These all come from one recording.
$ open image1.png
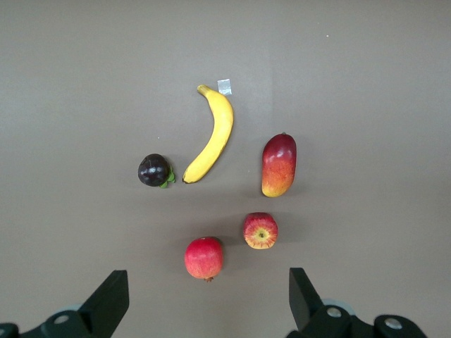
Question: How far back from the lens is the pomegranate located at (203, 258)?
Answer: Approx. 514 mm.

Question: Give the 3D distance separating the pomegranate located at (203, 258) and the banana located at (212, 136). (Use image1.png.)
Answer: Approx. 230 mm.

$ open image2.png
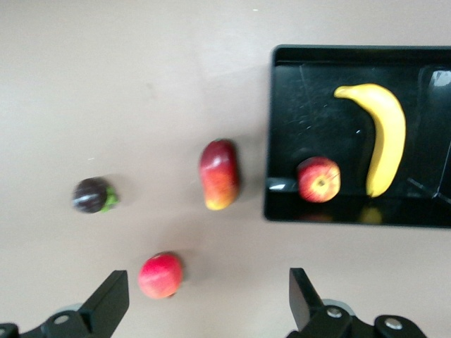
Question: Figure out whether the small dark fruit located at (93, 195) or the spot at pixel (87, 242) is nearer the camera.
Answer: The small dark fruit located at (93, 195).

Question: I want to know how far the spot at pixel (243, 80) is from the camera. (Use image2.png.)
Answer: Approx. 444 mm.

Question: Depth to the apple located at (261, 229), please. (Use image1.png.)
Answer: Approx. 511 mm.

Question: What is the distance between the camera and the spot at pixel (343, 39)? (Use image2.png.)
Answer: Approx. 417 mm.

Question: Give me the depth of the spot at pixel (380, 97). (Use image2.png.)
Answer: Approx. 408 mm.

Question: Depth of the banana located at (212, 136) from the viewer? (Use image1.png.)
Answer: Approx. 513 mm.

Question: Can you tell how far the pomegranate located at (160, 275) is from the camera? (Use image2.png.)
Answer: Approx. 494 mm.

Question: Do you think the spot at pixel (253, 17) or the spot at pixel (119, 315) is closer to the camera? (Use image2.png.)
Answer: The spot at pixel (119, 315).

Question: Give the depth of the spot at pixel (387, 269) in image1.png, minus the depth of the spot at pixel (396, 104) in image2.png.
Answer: 167 mm.

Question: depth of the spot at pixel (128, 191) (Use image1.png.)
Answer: Approx. 566 mm.

